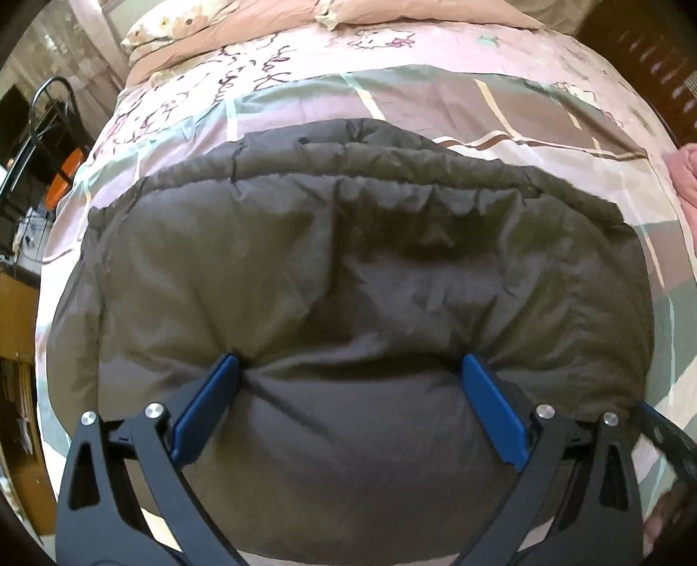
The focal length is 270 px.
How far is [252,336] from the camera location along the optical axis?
112 mm

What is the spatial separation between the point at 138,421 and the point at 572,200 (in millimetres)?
225

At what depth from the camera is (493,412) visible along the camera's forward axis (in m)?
0.079

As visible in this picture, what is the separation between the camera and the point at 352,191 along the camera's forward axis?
0.118 meters

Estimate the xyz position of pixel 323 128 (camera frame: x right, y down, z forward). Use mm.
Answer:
(-18, -110, 171)

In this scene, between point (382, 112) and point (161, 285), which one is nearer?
point (161, 285)

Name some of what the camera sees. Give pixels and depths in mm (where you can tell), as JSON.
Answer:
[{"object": "bed", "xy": [437, 98], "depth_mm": 310}, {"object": "pink blanket", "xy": [690, 173]}]

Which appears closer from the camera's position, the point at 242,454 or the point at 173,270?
the point at 242,454

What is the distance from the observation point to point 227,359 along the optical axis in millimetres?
102

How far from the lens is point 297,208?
0.116m

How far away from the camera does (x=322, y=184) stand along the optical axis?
12.0 cm

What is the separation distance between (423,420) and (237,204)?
12.8 centimetres

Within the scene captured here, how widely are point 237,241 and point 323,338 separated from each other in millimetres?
58

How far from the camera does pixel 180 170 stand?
0.454 ft

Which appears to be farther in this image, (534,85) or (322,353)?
(534,85)

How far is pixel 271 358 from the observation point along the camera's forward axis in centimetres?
11.2

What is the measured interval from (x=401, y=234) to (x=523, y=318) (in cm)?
6.9

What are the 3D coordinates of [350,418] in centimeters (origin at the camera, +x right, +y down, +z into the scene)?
(0.1, 5.4, 9.9)
